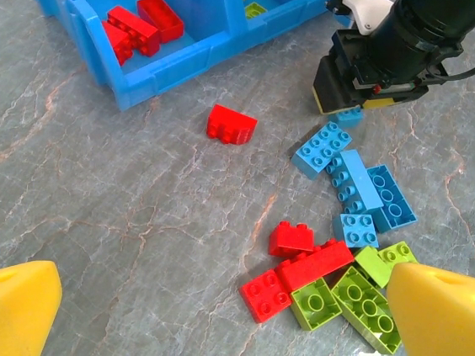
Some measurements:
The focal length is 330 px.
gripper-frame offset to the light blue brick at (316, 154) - 9.6 cm right, 7.8 cm down, 24.2 cm forward
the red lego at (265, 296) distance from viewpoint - 27.0 cm
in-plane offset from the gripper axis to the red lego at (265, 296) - 3.5 cm right, 15.0 cm down
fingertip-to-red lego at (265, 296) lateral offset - 3.5 cm right
